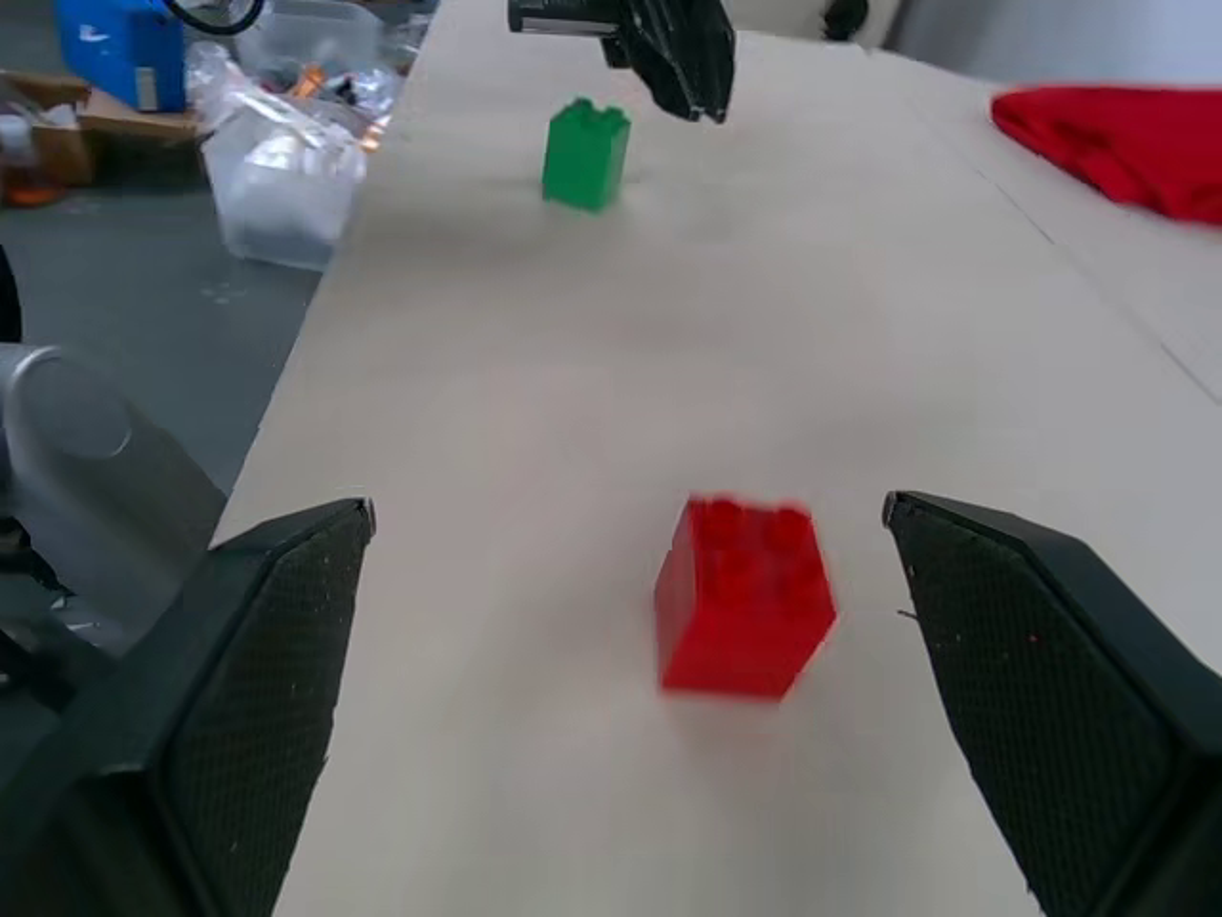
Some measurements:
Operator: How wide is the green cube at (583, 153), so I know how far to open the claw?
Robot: 3.7cm
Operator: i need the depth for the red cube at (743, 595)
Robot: 16.2cm
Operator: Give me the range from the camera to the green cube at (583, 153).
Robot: 34.7cm
